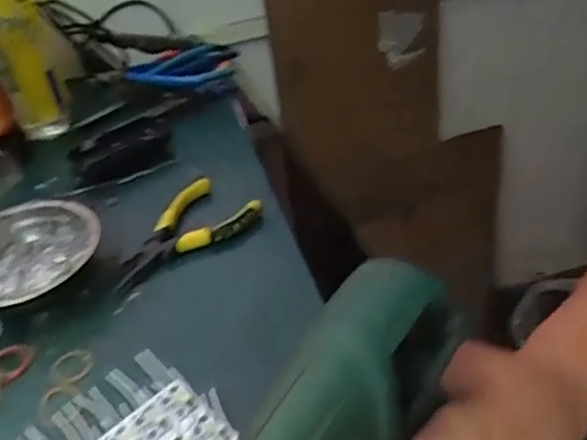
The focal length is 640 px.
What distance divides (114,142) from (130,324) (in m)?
0.242

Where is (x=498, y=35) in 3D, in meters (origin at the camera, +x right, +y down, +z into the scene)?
(0.257, -0.231, 0.813)

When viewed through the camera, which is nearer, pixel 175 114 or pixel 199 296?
pixel 199 296

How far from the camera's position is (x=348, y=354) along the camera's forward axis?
0.192 metres

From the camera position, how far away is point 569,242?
3.787 feet

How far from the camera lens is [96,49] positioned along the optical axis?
77.1 cm

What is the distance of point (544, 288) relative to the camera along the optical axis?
1.060 m

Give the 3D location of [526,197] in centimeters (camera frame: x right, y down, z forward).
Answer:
(37.5, -3.6, 104.7)

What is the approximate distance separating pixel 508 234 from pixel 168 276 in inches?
29.41

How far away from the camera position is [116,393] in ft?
1.427

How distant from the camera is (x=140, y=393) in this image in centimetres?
43.1

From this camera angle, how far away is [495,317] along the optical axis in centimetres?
122.9

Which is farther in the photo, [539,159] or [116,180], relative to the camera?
[539,159]

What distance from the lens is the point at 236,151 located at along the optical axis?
0.645 m

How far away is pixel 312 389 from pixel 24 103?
61.8cm

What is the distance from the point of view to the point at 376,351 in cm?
19.2

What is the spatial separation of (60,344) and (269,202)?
21.6cm

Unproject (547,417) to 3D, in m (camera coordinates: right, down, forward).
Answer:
(0.090, 0.071, 0.232)

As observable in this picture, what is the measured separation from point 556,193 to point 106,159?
2.448ft

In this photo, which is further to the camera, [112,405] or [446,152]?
[446,152]

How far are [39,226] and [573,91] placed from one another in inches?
29.19

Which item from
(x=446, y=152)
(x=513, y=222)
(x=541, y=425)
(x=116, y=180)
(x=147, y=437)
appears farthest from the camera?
(x=513, y=222)

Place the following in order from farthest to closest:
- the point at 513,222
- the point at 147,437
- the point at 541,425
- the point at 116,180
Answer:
the point at 513,222, the point at 116,180, the point at 147,437, the point at 541,425
